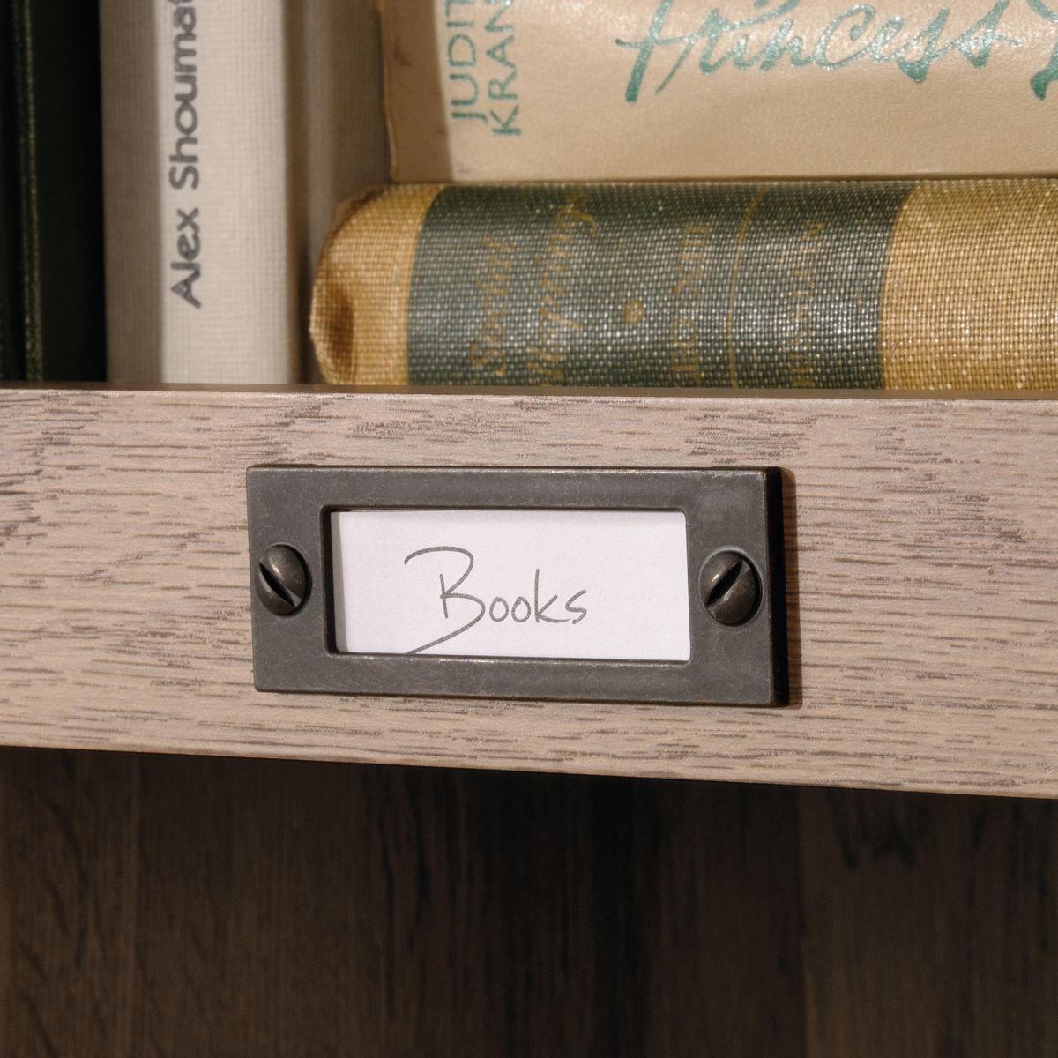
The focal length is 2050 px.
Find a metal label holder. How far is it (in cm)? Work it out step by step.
Location: (534, 678)
Edge pixels: (250, 577), (784, 589)
Size in the image = sqrt((784 - 250)^2 + (589 - 577)^2) = 534 px
Physical size: about 7.5 cm
Depth = focal length * physical size / size in the image = 2050 * 7.5 / 534 = 28.8 cm
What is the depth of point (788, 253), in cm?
32.0
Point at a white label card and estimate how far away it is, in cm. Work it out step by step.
Location: (511, 583)
Edge pixels: (333, 577), (686, 586)
Size in the image = sqrt((686 - 333)^2 + (586 - 577)^2) = 353 px
Physical size: about 5.0 cm
Depth = focal length * physical size / size in the image = 2050 * 5.0 / 353 = 29.0 cm
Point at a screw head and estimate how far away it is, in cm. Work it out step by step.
Location: (281, 580)
Edge pixels: (279, 544), (285, 614)
Size in the image = sqrt((285 - 279)^2 + (614 - 544)^2) = 70 px
Physical size: about 1.0 cm
Depth = focal length * physical size / size in the image = 2050 * 1.0 / 70 = 29.3 cm
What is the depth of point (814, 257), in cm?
31.9
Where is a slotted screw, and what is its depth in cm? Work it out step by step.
Location: (730, 587)
Edge pixels: (721, 551), (737, 623)
Size in the image = sqrt((737 - 721)^2 + (623 - 551)^2) = 74 px
Physical size: about 1.0 cm
Depth = focal length * physical size / size in the image = 2050 * 1.0 / 74 = 27.7 cm
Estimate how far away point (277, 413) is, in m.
0.297
